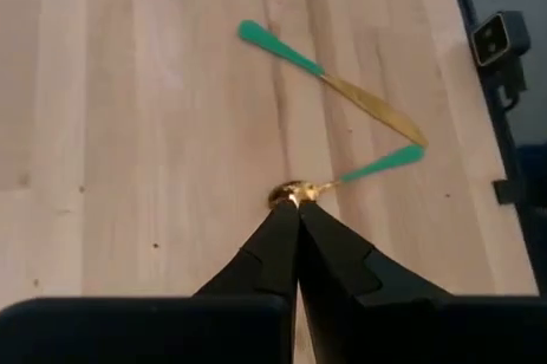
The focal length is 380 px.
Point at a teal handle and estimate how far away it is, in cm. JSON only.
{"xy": [252, 32], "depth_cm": 40.7}
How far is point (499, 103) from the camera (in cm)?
41.3
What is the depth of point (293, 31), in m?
0.41
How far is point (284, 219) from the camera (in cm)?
9.2
